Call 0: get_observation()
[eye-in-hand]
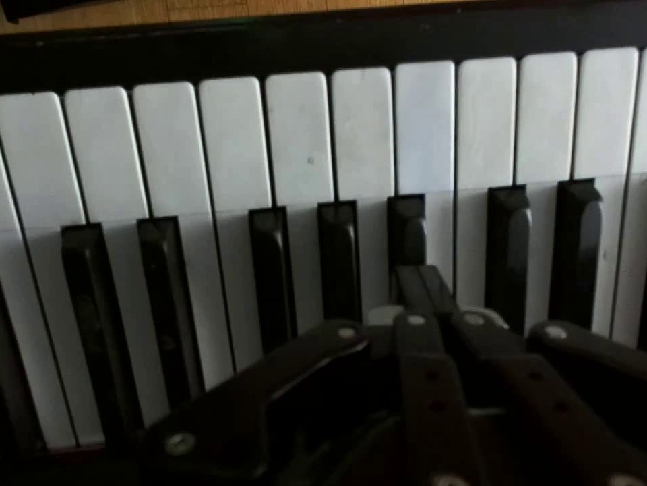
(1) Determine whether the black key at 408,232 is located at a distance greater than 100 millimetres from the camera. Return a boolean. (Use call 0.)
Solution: true
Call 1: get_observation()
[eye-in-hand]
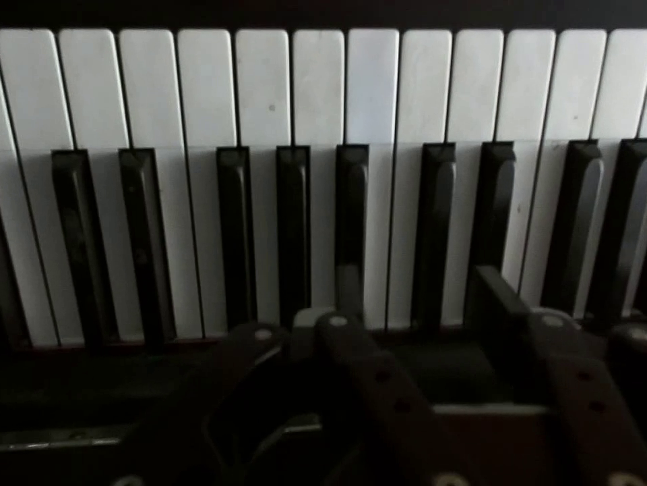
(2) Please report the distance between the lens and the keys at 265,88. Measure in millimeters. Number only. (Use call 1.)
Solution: 214
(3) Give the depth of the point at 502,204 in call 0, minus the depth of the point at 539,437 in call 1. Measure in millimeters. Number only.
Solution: 102
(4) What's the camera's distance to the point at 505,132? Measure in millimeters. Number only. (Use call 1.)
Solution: 230
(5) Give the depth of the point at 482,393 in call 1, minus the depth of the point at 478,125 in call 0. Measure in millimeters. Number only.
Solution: 44
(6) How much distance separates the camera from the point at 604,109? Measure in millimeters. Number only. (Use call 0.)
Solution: 190
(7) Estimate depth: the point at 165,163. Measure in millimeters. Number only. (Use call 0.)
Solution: 183
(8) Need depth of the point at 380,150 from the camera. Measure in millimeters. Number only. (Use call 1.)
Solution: 228
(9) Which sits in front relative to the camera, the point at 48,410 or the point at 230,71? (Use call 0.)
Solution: point at 230,71
